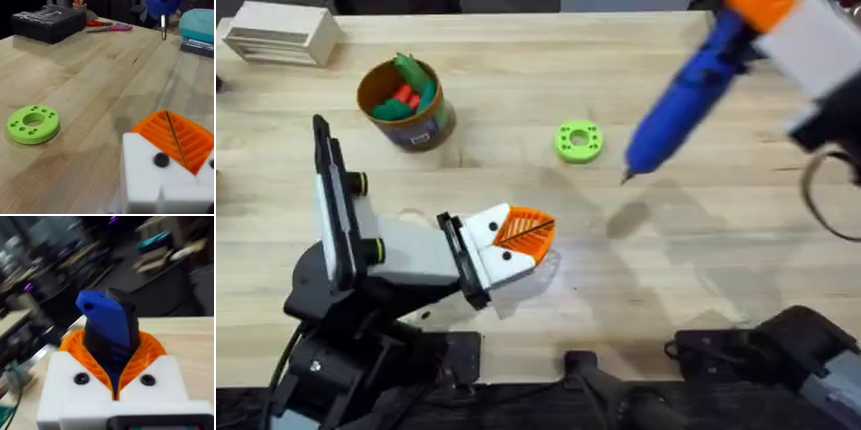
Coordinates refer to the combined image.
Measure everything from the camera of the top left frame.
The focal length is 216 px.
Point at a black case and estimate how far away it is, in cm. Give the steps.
Location: (48, 22)
Endpoints: (11, 16), (81, 29)
Size in the image = sqrt((81 - 11)^2 + (29 - 16)^2) = 71 px
Physical size ≈ 24.1 cm
Distance from the camera = focal length * physical size / size in the image = 216 * 24.1 / 71 = 73.3 cm
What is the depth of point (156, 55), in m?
0.72
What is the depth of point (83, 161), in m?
0.35
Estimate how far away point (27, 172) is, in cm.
32.4
